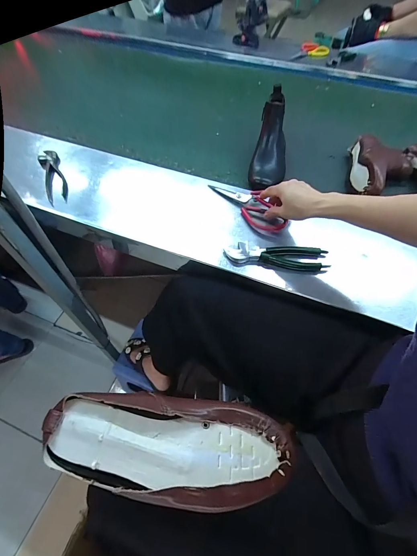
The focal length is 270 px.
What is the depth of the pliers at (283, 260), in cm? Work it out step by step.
Edge pixels: (225, 256), (330, 265)
Physical span across the line of sight: about 19.9 cm
Span in the image = sqrt((330 - 225)^2 + (265 - 256)^2) = 105 px
Distance = focal length * physical span / span in the image = 270 * 19.9 / 105 = 51.2 cm
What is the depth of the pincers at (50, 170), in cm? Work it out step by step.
Edge pixels: (52, 150), (65, 202)
Physical span across the line of sight: about 12.6 cm
Span in the image = sqrt((65 - 52)^2 + (202 - 150)^2) = 54 px
Distance = focal length * physical span / span in the image = 270 * 12.6 / 54 = 63.0 cm
